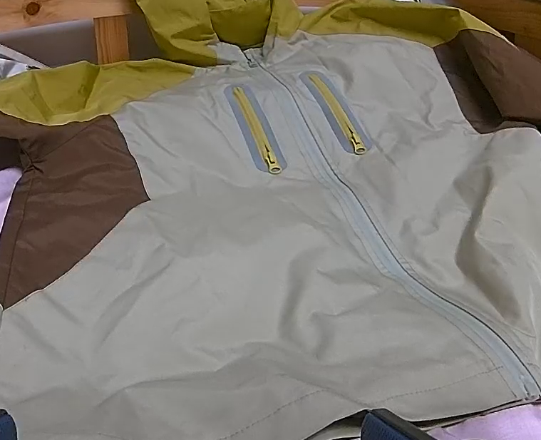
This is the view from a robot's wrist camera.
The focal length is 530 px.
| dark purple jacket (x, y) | not visible |
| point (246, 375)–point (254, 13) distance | 57.2 centimeters |
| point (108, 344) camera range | 29.1 centimeters |
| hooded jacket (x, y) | (254, 250) |
